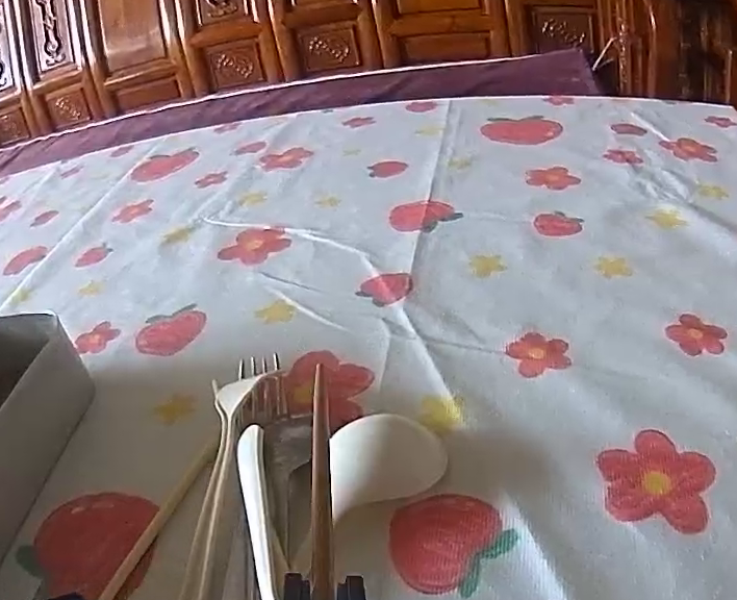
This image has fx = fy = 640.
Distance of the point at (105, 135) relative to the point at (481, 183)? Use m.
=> ~1.067 m
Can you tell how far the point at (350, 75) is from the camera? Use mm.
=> ~1254 mm
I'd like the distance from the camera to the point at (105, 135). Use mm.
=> ~1303 mm
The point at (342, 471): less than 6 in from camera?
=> no
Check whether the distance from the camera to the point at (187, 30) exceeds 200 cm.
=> no
